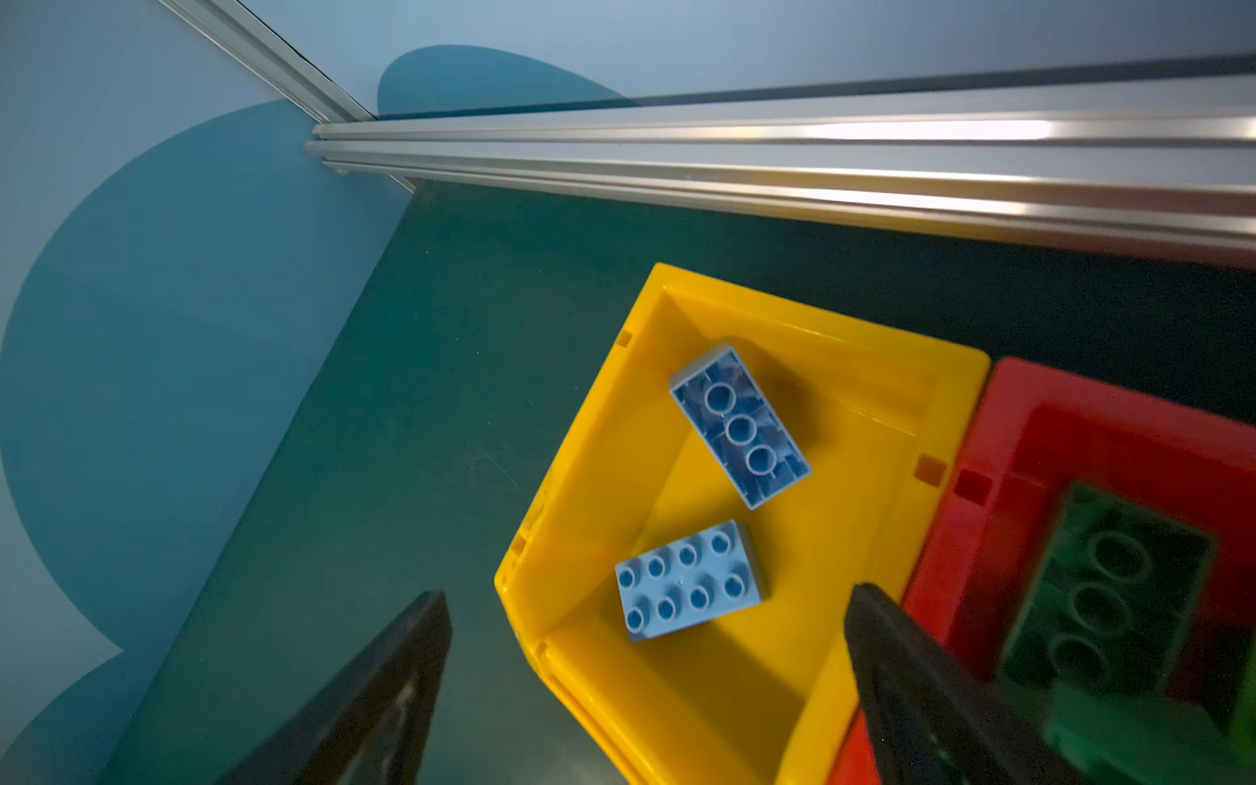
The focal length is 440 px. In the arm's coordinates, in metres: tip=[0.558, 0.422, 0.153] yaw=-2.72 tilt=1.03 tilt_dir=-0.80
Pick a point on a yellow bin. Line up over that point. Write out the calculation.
Yellow bin: pixel (726, 701)
Going straight down, the gripper lands at: (749, 609)
Error right in the picture ≈ -0.020 m
Error up in the picture ≈ -0.033 m
Picture right, in the arm's axes = (cos(yaw), sin(yaw)) = (cos(-2.72), sin(-2.72)) = (-0.912, -0.409)
Picture up, in the arm's axes = (-sin(yaw), cos(yaw)) = (0.409, -0.912)
Move = error right · picture right + error up · picture up = -0.020 · (-0.912, -0.409) + (-0.033) · (0.409, -0.912) = (0.005, 0.038) m
New position = tip + move = (0.558, 0.422) + (0.005, 0.038) = (0.563, 0.460) m
Distance to move = √(0.005² + 0.038²) = 0.038 m
Lined up to begin with (within 0.02 m)? 0.038 ≥ 0.02, so no
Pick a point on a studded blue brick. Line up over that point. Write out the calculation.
Studded blue brick: pixel (717, 394)
Going straight down, the gripper lands at: (749, 609)
Error right in the picture ≈ 0.002 m
Error up in the picture ≈ 0.076 m
Picture right, in the arm's axes = (cos(yaw), sin(yaw)) = (cos(-2.72), sin(-2.72)) = (-0.912, -0.409)
Picture up, in the arm's axes = (-sin(yaw), cos(yaw)) = (0.409, -0.912)
Move = error right · picture right + error up · picture up = 0.002 · (-0.912, -0.409) + 0.076 · (0.409, -0.912) = (0.029, -0.070) m
New position = tip + move = (0.558, 0.422) + (0.029, -0.070) = (0.587, 0.352) m
Distance to move = √(0.029² + (-0.070)²) = 0.076 m
Lined up to begin with (within 0.02 m)? 0.076 ≥ 0.02, so no
